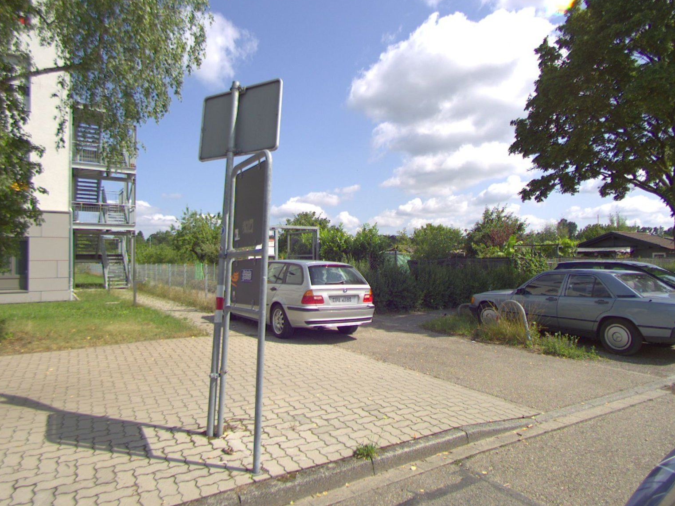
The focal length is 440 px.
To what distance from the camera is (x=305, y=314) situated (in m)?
7.41

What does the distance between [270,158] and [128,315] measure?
29.4ft

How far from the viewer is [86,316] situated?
10.6 m

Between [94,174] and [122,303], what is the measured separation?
12035 mm

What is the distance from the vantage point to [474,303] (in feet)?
33.6

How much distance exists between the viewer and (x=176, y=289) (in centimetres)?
1566

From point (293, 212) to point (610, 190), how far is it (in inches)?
734

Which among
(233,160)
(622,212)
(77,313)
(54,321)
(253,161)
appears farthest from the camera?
(622,212)

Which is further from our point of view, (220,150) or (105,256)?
(105,256)

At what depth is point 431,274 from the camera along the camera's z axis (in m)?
13.4

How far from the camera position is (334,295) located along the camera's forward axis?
767cm

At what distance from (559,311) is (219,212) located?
103 ft

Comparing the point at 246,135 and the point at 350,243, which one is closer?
the point at 246,135

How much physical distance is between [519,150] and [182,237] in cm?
2658

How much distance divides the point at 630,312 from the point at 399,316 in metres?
5.01

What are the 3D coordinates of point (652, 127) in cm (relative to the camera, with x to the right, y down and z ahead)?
(927, -357, 1341)

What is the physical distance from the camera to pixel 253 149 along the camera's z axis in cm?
376

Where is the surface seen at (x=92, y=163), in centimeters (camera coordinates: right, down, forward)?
(-1192, -421, 2083)

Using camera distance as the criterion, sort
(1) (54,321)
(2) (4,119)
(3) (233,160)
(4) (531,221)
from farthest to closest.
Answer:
1. (4) (531,221)
2. (1) (54,321)
3. (2) (4,119)
4. (3) (233,160)

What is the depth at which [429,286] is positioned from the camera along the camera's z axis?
13.0m

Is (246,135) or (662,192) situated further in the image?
(662,192)

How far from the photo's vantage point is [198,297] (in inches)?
531

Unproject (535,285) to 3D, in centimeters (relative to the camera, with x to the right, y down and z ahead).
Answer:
(406, 64, 927)
